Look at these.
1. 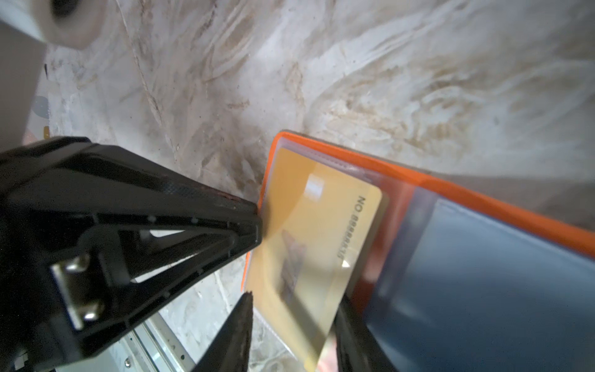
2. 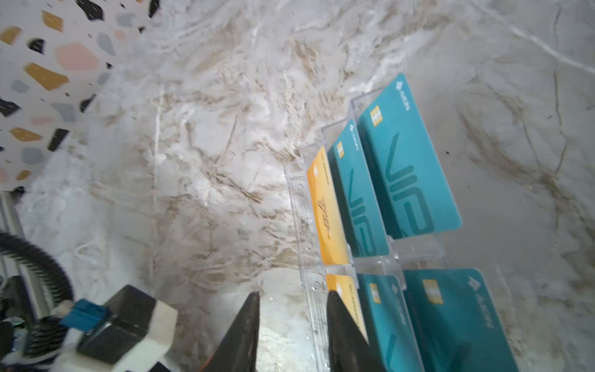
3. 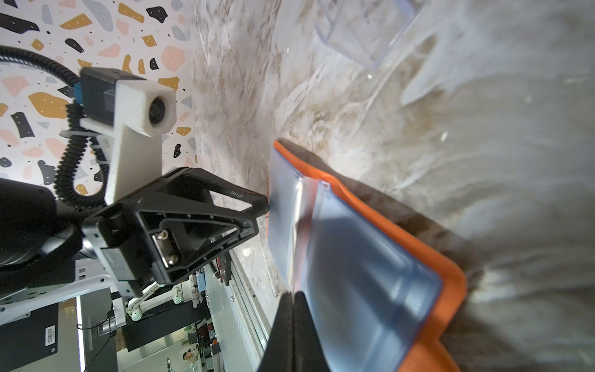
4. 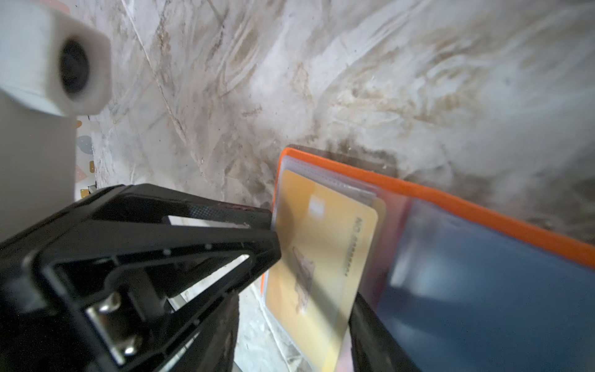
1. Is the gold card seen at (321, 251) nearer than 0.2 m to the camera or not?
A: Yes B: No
A
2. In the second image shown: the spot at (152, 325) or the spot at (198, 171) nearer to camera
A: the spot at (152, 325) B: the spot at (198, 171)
A
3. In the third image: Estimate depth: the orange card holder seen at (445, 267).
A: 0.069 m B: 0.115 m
A
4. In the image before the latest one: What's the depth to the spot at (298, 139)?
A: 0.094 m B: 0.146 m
B
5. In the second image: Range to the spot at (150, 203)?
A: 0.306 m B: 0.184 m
A
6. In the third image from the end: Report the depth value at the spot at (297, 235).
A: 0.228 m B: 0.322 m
A
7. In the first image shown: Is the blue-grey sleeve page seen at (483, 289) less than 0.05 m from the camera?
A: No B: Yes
A
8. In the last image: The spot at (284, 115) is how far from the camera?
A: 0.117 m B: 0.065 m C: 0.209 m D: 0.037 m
A
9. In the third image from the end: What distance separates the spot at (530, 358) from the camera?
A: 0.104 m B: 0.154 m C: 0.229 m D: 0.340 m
B
